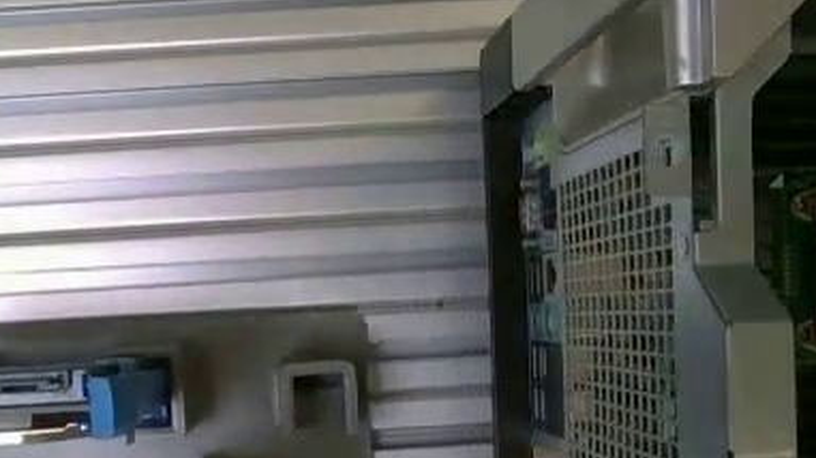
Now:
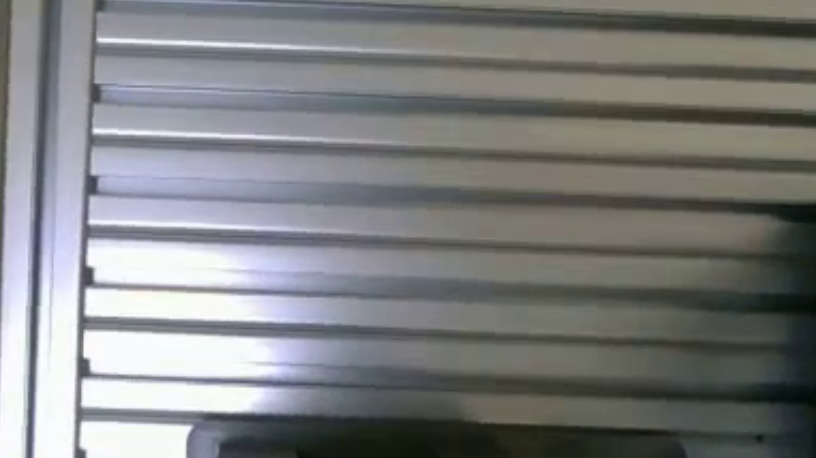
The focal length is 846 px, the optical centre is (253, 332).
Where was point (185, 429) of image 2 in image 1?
out of view
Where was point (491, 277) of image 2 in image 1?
[157, 172]
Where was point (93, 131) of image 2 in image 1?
out of view
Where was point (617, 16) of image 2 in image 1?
out of view
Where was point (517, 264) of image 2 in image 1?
[181, 157]
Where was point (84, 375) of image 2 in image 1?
out of view
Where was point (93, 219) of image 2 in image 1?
out of view
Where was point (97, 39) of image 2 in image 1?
out of view
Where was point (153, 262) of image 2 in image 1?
out of view
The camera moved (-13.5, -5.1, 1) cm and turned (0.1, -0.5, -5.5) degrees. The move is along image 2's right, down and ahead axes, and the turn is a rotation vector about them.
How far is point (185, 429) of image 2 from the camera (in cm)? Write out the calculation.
Match in image 1: out of view, so can't triangulate
Depth by eye ≈ 36.8 cm
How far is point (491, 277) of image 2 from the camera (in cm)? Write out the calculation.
Match in image 1: (157, 172)
Lens distortion: small
With the camera's turn undone = (157, 172) rotated by (-0.1, 0.5, 5.5) degrees = (180, 166)
Disparity in x = 180 − 491 = -311 px
Pixels from centre = 180 − 253 = -73 px
Depth = (focal length × move right − pixels from centre × move ahead) ÷ disparity = (846 × (-13.5) − (-73) × 1) ÷ (-311) = (-11421 − (-73)) ÷ (-311) = -11348 ÷ (-311) = 36.5 cm
